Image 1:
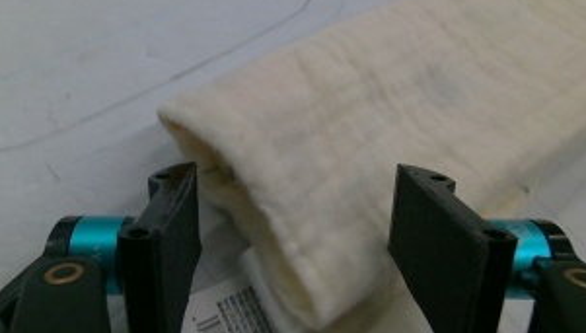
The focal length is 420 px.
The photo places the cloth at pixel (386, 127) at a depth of 10.5 cm.
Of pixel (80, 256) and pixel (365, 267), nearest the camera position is pixel (80, 256).
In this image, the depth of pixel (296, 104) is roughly 9.6 cm.
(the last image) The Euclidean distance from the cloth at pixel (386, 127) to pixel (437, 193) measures 3.0 cm.
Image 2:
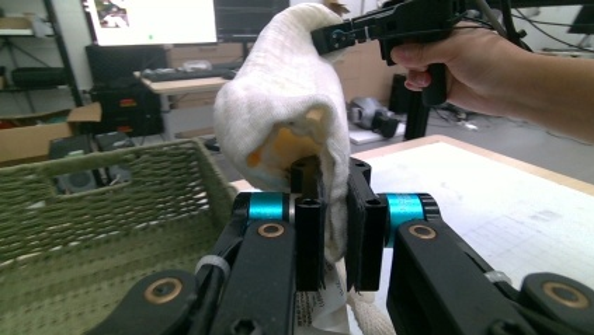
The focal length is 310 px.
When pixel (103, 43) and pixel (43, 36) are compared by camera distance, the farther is pixel (43, 36).
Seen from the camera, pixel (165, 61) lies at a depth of 183.3 cm.
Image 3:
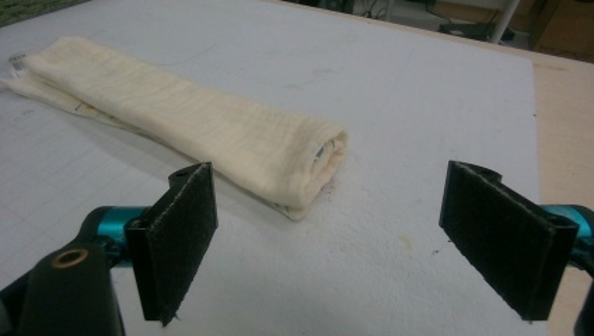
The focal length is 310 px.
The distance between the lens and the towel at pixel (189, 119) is 21.5 cm.
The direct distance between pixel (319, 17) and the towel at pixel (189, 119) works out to 28.8 cm.
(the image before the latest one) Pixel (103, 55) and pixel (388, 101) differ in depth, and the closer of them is pixel (103, 55).
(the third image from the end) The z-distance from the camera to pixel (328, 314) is 8.0 cm.
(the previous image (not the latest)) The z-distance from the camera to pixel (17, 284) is 33.0 cm.
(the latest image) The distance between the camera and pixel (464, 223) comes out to 8.9 cm.
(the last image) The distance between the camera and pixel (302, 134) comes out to 20.2 cm.
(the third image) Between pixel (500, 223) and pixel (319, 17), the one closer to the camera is pixel (500, 223).
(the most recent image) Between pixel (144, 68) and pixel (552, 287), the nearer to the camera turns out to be pixel (552, 287).
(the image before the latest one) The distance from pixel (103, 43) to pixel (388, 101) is 283.9 cm.
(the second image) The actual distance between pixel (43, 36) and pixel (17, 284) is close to 284.6 cm.
